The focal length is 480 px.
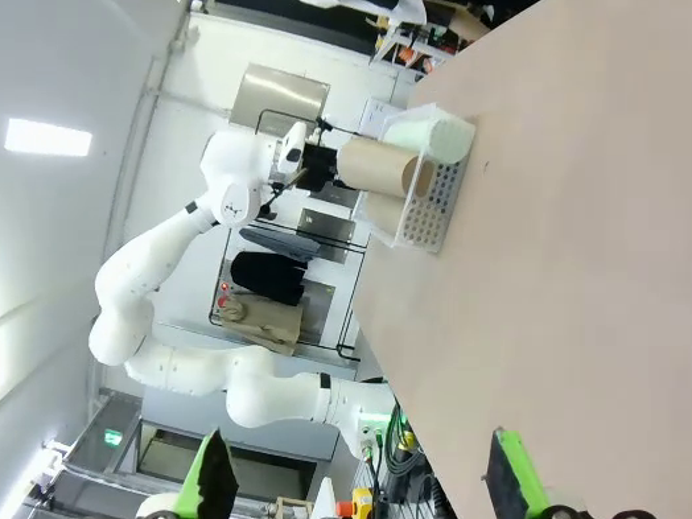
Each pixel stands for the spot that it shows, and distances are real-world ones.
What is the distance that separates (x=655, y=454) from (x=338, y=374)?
4003 mm

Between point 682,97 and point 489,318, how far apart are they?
30.2 cm

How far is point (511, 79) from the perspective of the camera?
1.893 feet

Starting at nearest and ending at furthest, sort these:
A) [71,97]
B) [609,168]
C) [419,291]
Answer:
[609,168] < [419,291] < [71,97]

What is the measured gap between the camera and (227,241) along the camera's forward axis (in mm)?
4117

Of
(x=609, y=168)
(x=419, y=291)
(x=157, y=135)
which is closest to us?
(x=609, y=168)

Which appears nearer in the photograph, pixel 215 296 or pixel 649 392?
pixel 649 392

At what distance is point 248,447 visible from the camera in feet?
13.86

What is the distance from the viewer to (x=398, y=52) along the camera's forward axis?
321.4 cm

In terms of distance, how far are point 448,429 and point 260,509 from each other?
3.41 meters

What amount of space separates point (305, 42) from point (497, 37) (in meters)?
3.73

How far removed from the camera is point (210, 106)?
3.92 meters

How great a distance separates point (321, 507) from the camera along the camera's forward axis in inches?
50.28

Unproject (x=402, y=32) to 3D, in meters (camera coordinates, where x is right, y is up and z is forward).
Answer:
(0.347, 1.448, 2.802)

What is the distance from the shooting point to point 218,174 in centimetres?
84.6

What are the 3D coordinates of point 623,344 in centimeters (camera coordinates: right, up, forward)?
(19.2, -5.5, 28.8)

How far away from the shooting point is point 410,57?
3.13 metres

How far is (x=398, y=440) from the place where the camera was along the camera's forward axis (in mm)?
951

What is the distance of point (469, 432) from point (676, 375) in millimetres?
265

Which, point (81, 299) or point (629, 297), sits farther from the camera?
point (81, 299)

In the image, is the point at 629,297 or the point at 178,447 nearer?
the point at 629,297

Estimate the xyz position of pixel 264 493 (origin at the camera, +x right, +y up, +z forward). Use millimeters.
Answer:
(-902, -2534, 4747)

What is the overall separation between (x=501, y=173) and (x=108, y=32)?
118.56 inches
